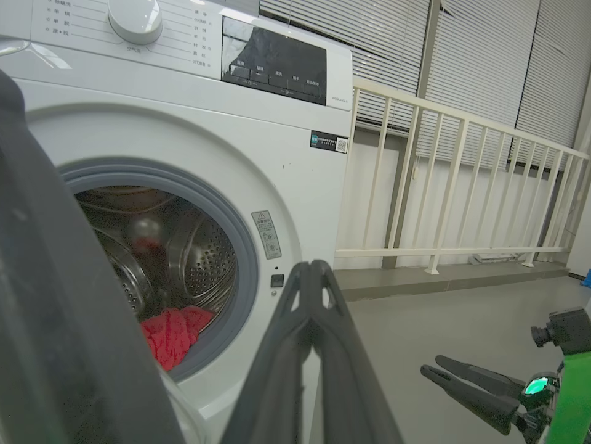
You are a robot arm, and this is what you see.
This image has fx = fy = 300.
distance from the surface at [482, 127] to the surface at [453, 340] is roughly one hundred two centimetres
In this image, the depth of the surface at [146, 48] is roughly thirty-four centimetres.
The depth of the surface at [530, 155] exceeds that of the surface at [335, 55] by one hundred sixteen centimetres.
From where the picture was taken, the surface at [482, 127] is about one hundred forty-one centimetres away.
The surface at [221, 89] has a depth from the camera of thirty-eight centimetres.
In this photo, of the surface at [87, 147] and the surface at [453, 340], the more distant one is the surface at [453, 340].
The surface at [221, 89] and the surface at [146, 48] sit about nine centimetres from each other.
